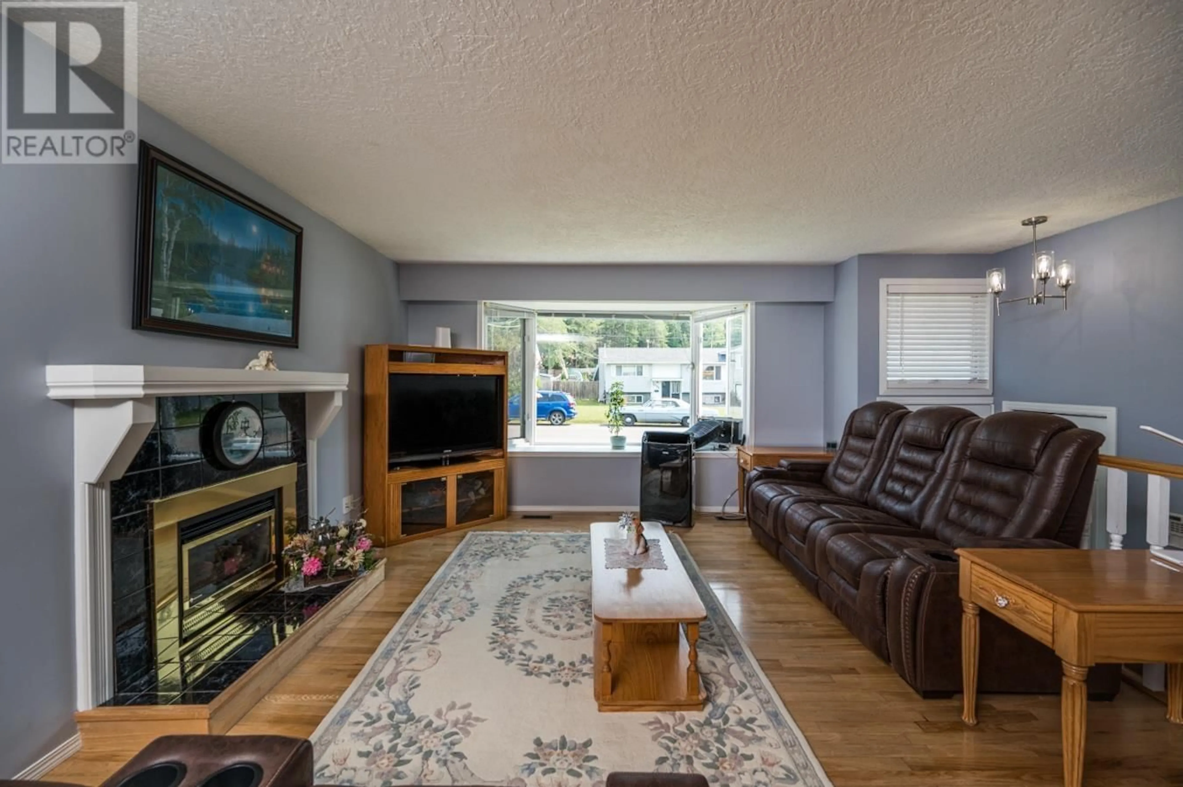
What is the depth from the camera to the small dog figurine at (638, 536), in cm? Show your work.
Edges: (633, 513), (640, 555)
True size parallel to the image plane ≈ 22.9 cm
Apparent size = √((640 - 633)² + (555 - 513)²) = 43 px
Focal length ≈ 490 px
Depth = focal length · true size / apparent size = 490 · 22.9 / 43 = 261.0 cm
